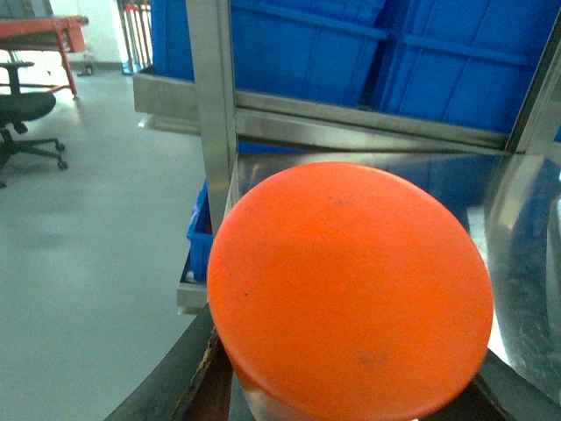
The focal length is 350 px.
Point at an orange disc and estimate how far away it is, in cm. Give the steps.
Location: (351, 300)
Opposite edges: (209, 291), (491, 291)
Size in pixels = 491 − 209 = 282 px
Physical size ≈ 5.1 cm
Distance = focal length × physical size ÷ size in pixels = 350 × 5.1 ÷ 282 = 6.3 cm
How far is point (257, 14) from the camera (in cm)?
67.9
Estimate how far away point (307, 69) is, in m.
0.743
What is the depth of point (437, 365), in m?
0.059
